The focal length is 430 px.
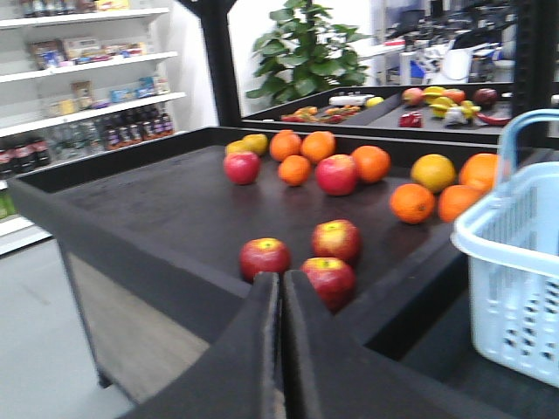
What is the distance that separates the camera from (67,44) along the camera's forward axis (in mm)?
2931

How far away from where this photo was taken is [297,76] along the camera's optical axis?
297.1 cm

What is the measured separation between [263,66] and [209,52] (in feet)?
5.635

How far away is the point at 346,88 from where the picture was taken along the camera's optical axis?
2.158 meters

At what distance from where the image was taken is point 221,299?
21.14 inches

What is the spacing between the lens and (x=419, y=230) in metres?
0.774

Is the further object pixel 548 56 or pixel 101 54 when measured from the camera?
pixel 101 54

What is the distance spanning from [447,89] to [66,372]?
1.817m

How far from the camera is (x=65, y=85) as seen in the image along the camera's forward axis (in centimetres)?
303.0

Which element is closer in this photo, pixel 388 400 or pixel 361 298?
pixel 388 400

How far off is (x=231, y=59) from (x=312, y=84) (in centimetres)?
139.3

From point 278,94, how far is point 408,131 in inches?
81.48

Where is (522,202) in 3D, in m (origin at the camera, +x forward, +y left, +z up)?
(0.544, -0.305, -0.008)

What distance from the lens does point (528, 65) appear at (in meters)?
0.881

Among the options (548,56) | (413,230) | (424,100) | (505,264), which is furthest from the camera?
(424,100)

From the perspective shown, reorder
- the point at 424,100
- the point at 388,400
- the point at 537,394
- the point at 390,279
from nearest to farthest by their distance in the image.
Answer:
the point at 388,400, the point at 537,394, the point at 390,279, the point at 424,100

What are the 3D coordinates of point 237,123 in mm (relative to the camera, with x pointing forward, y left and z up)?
(1671, 158, 280)

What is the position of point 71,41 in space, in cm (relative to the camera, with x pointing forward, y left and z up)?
(294.8, 139.5, 104.5)

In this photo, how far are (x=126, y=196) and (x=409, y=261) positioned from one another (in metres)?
0.859

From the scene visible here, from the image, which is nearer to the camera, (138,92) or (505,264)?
(505,264)

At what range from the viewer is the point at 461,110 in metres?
1.431

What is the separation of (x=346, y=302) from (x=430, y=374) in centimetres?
12.8

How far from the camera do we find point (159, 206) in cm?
107.4
